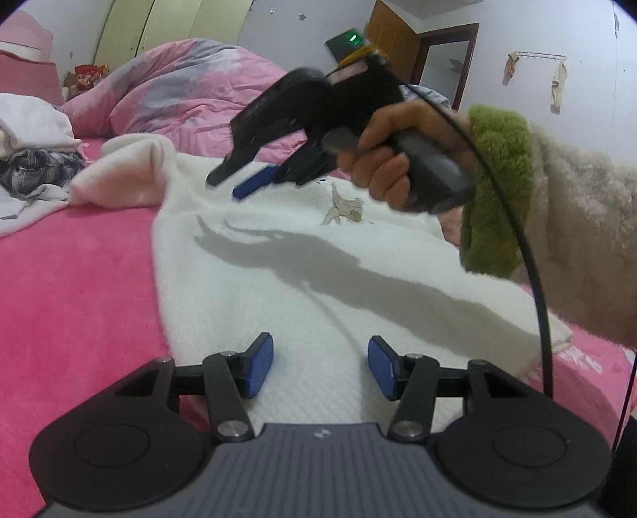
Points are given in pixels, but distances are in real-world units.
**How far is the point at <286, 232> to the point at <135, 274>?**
6.0 inches

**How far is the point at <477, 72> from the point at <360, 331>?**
97.0 inches

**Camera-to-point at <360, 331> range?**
6.8 inches

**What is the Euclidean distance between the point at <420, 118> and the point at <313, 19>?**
107.3 inches

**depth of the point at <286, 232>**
11.6 inches

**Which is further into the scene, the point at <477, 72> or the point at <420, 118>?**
the point at <477, 72>

